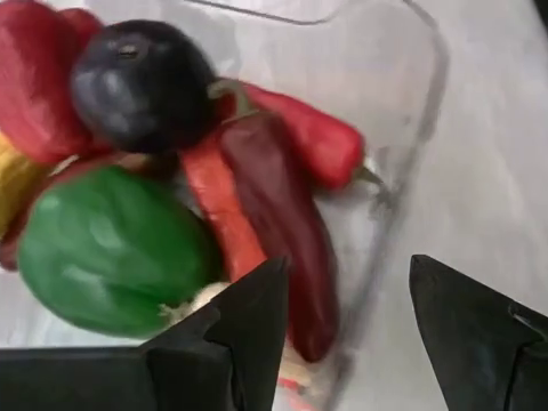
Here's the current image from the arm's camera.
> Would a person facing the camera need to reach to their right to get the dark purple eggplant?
yes
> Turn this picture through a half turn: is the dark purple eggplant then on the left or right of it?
right
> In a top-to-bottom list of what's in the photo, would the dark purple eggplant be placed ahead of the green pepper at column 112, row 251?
yes
